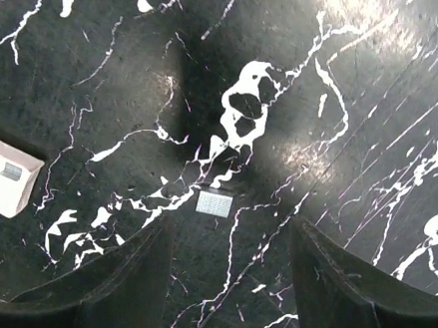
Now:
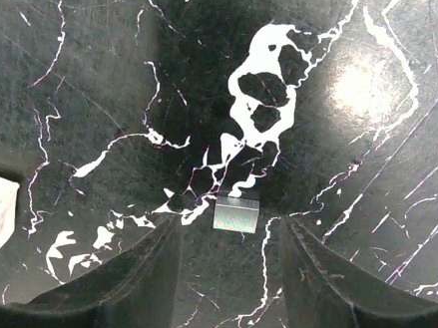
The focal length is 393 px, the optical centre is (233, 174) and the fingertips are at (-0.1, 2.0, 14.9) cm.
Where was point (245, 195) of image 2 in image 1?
[223, 187]
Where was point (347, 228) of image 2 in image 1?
[296, 221]
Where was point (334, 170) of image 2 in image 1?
[290, 171]
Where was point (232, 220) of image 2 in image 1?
[211, 207]
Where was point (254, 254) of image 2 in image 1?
[223, 240]
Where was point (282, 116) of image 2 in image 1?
[257, 126]
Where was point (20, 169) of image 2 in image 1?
[47, 151]
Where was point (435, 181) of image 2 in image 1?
[359, 186]
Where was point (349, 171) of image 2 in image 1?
[300, 173]
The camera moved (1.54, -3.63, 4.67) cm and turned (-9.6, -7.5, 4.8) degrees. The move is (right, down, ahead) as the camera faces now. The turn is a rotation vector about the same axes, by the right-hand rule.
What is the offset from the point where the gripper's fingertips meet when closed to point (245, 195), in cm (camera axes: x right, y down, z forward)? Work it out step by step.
Match in image 1: (223, 187)
Lens distortion: small
Without the rotation = (223, 187) rotated by (9.6, 7.5, -4.8) degrees = (273, 119)
Parallax in y = 119 - 195 = -76 px
Pixels from centre = 119 - 174 = -55 px
Depth = (focal length × move down - pixels from centre × move ahead) / parallax = (393 × (-3.63) - (-55) × 4.67) / (-76) = (-1426.59 - (-256.85)) / (-76) = -1169.74 / (-76) = 15.4 cm
Right of the camera = (x - centre x) × depth / focal length = (245 - 233) × 15.4 / 393 = 0.5 cm
Down from the camera = (y - centre y) × depth / focal length = (195 - 174) × 15.4 / 393 = 0.8 cm
Offset = (right, down, depth) - fingertips = (0.5, 0.8, 15.4) - (-0.1, 2.0, 14.9) = (0.6, -1.2, 0.5) cm
Would the fingertips close on that exact spot? maybe
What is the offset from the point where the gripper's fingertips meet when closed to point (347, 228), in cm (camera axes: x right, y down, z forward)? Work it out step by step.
Match in image 1: (296, 221)
Lens distortion: small
Without the rotation = (296, 221) rotated by (9.6, 7.5, -4.8) degrees = (351, 148)
Parallax in y = 148 - 228 = -80 px
Pixels from centre = 148 - 174 = -26 px
Depth = (focal length × move down - pixels from centre × move ahead) / parallax = (393 × (-3.63) - (-26) × 4.67) / (-80) = (-1426.59 - (-121.42)) / (-80) = -1305.17 / (-80) = 16.3 cm
Right of the camera = (x - centre x) × depth / focal length = (347 - 233) × 16.3 / 393 = 4.7 cm
Down from the camera = (y - centre y) × depth / focal length = (228 - 174) × 16.3 / 393 = 2.2 cm
Offset = (right, down, depth) - fingertips = (4.7, 2.2, 16.3) - (-0.1, 2.0, 14.9) = (4.8, 0.2, 1.4) cm
Would the fingertips close on that exact spot? maybe
